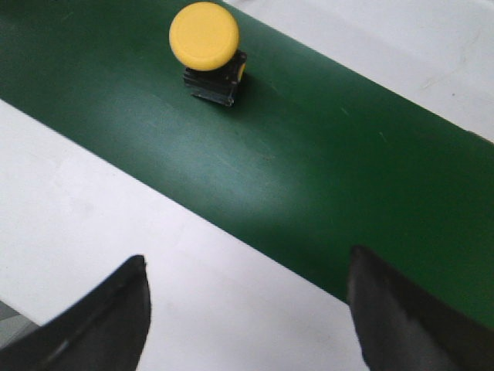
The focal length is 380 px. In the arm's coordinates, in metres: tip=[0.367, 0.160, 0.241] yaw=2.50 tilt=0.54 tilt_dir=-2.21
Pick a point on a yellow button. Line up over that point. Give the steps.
Yellow button: at (204, 35)
Spot straight below the gripper: (253, 259)
Gap right in the image ≈ -0.022 m
Gap up in the image ≈ 0.120 m
Image right, in the arm's axes = (cos(yaw), sin(yaw)) = (cos(2.50), sin(2.50)) = (-0.801, 0.598)
Image up, in the arm's axes = (-sin(yaw), cos(yaw)) = (-0.598, -0.801)
Move = gap right × image right + gap up × image up = -0.022 × (-0.801, 0.598) + 0.120 × (-0.598, -0.801) = (-0.054, -0.109) m
Goal = tip + move = (0.367, 0.160) + (-0.054, -0.109) = (0.313, 0.051) m
Length of the move = √((-0.054)² + (-0.109)²) = 0.122 m
Already lined up (within 0.02 m)? 0.122 ≥ 0.02, so no
